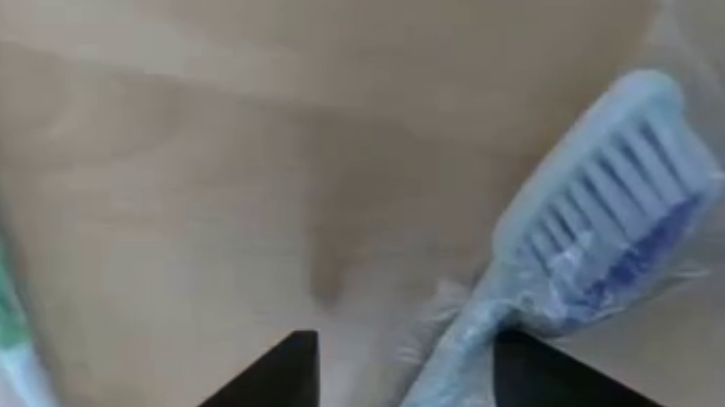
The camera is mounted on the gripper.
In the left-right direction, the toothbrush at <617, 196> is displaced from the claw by 27mm to the right.
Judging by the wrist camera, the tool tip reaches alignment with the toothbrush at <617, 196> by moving up.
